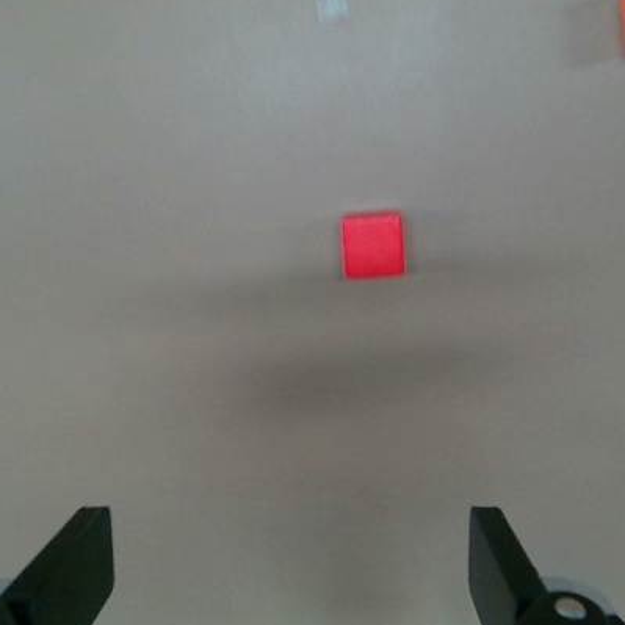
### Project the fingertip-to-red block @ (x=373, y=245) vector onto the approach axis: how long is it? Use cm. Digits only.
33.1

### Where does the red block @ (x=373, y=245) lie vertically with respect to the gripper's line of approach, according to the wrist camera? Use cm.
7.1 up

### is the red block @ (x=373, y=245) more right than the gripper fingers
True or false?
true

